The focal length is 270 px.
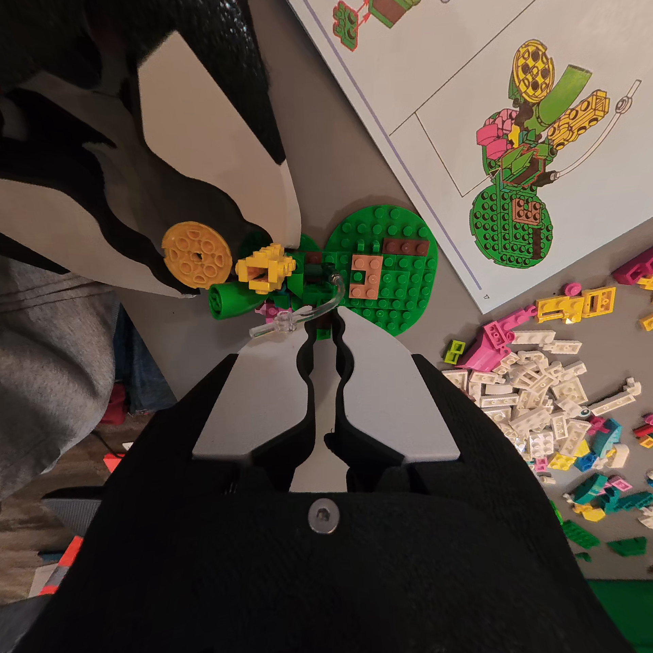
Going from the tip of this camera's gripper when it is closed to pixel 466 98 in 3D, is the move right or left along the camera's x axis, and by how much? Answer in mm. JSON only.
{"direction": "right", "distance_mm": 62}

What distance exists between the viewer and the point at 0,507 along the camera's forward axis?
1.53 meters

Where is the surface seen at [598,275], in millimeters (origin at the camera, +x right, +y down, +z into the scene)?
(152, -29, 153)

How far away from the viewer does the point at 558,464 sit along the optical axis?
21.8 centimetres

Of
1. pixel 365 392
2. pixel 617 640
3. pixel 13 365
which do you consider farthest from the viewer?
pixel 13 365

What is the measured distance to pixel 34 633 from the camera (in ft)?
0.13

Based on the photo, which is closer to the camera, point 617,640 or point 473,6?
point 617,640

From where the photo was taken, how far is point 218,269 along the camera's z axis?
0.13 metres

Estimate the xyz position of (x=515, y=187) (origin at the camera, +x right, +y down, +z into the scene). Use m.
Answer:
(0.093, -0.069, 0.135)

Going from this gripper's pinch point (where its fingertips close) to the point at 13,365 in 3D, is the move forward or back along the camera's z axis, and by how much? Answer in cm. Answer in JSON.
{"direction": "forward", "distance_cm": 5.2}

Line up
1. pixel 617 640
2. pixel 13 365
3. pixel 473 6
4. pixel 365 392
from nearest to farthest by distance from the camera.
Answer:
pixel 617 640 → pixel 365 392 → pixel 473 6 → pixel 13 365

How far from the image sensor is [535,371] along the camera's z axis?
7.06 inches

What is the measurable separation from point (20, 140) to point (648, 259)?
26.3 centimetres

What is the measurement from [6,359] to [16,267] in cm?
7.6

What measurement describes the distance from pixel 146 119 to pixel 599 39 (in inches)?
6.76

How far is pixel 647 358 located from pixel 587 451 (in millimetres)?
84

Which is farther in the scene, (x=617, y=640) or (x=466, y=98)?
(x=466, y=98)

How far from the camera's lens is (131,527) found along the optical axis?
0.05 m

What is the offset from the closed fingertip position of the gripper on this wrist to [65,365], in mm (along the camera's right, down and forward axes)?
(-220, 41, 87)

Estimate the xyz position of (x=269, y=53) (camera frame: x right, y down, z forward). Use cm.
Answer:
(-2.5, -11.8, 11.8)

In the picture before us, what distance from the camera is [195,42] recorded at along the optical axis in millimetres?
61

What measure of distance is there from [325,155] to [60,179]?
0.10m

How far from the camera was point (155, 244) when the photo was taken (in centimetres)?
15.9

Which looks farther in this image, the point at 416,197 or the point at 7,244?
the point at 416,197

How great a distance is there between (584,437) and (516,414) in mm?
64

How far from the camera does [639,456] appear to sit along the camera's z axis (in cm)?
21.3

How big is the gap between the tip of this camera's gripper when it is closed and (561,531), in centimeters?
11.3
